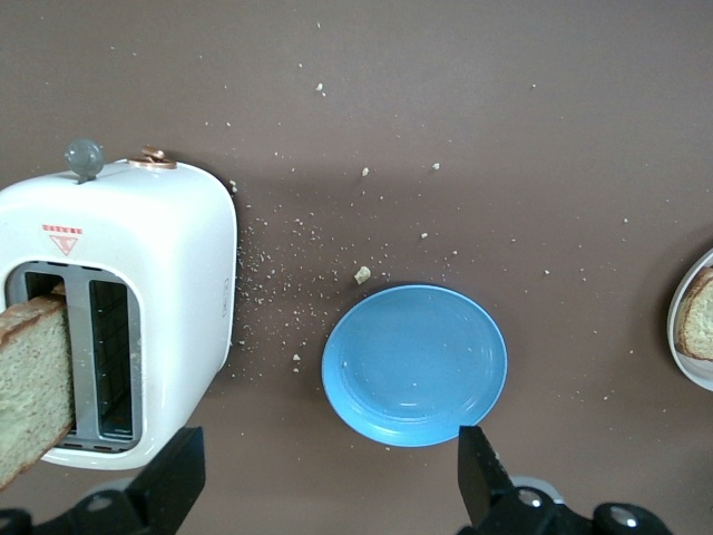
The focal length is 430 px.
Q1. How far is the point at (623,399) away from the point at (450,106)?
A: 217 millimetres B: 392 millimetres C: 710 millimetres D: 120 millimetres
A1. B

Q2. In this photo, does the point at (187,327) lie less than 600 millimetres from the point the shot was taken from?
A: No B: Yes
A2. B

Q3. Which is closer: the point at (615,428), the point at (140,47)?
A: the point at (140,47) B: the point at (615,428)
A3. A

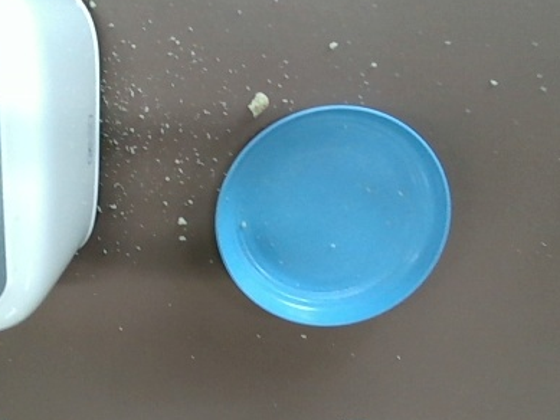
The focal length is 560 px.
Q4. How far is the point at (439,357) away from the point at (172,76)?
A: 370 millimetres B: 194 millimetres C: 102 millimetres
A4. A

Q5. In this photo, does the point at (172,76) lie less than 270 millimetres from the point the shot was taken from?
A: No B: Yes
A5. A

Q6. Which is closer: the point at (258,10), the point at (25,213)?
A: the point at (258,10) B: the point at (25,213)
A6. B

